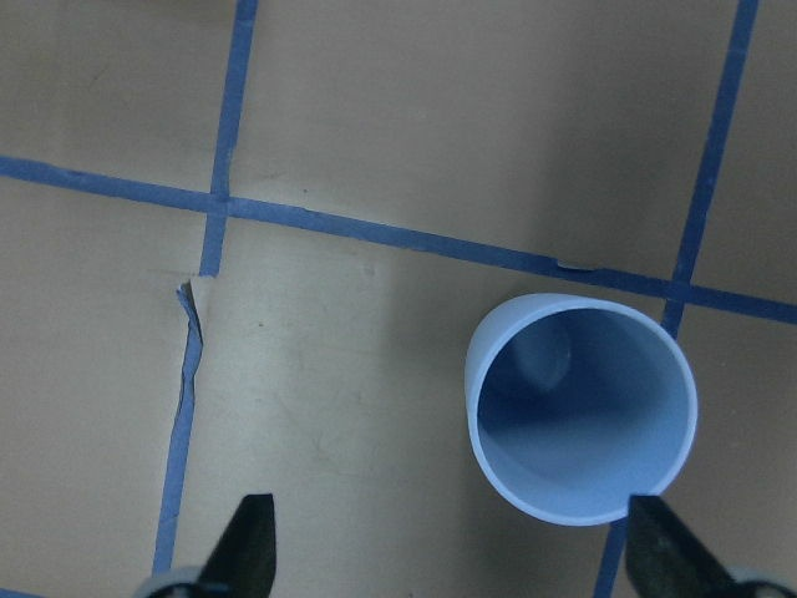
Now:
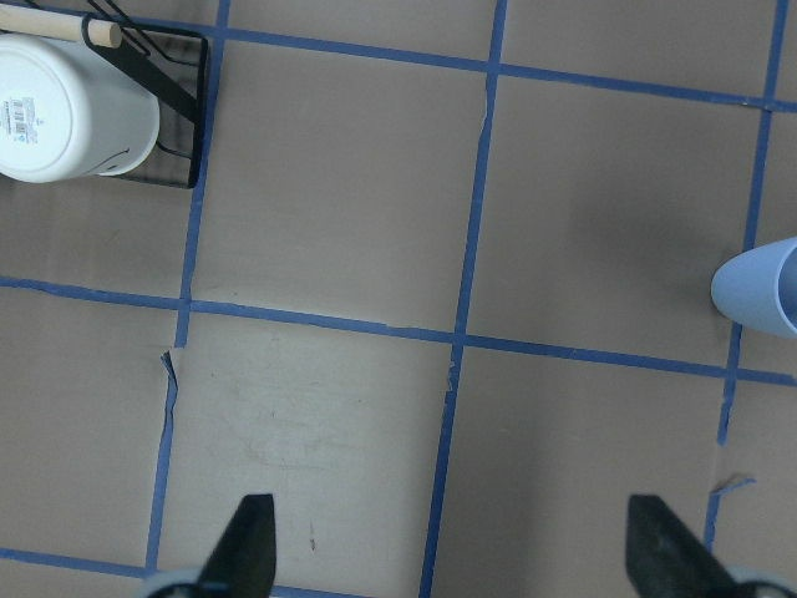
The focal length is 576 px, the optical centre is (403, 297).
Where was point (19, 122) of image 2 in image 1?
out of view
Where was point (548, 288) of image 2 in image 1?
out of view
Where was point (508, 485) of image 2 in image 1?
[729, 530]
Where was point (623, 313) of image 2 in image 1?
out of view
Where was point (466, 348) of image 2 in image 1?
[689, 307]
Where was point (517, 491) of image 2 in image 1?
[742, 540]
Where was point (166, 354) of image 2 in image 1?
[185, 286]
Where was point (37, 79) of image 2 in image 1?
out of view
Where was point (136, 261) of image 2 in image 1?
[136, 122]
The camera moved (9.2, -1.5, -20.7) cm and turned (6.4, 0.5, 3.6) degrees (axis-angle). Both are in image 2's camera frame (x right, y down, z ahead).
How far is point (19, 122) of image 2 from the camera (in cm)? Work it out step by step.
Same point in image 1: out of view, so can't triangulate
Estimated depth ≈ 35.0 cm
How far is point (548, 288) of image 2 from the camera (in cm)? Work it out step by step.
Same point in image 1: out of view, so can't triangulate
Estimated depth ≈ 50.6 cm
